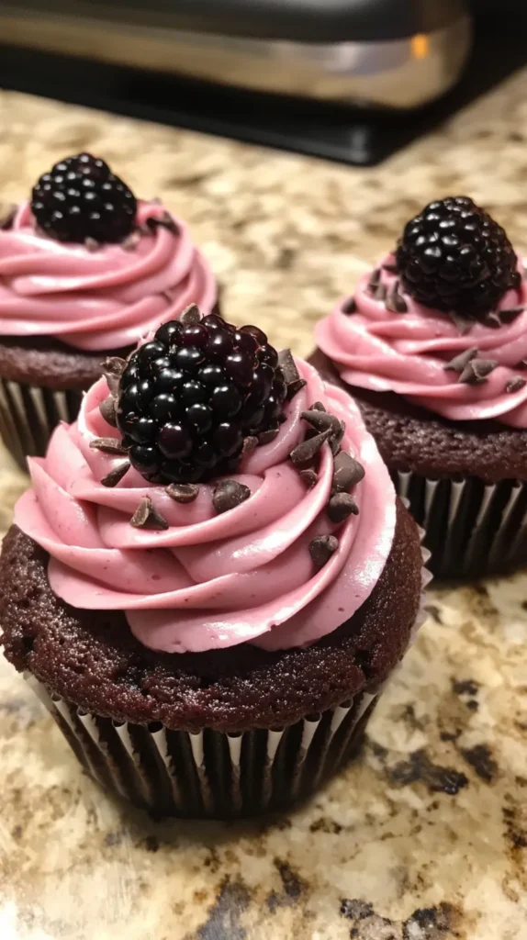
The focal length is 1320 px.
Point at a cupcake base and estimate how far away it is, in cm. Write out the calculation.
Pixel: (211, 757)
Edges: (76, 755), (353, 755)
Span in pixels = 353 - 76 = 277 px
Physical span ~ 5.1 cm
Distance from the camera = focal length * physical span / span in pixels = 1320 * 5.1 / 277 = 24.3 cm
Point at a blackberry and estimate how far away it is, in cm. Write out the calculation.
Pixel: (197, 397)
Edges: (133, 465), (261, 331)
Span in pixels = sqrt((261 - 133)**2 + (465 - 331)**2) = 185 px
Physical span ~ 3.0 cm
Distance from the camera = focal length * physical span / span in pixels = 1320 * 3.0 / 185 = 21.4 cm
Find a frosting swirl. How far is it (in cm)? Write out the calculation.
Pixel: (209, 546)
Edges: (15, 520), (390, 541)
Span in pixels = sqrt((390 - 15)**2 + (541 - 520)**2) = 376 px
Physical span ~ 6.3 cm
Distance from the camera = focal length * physical span / span in pixels = 1320 * 6.3 / 376 = 22.1 cm
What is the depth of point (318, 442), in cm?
22.5
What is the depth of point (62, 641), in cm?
23.0
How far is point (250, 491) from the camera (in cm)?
22.0
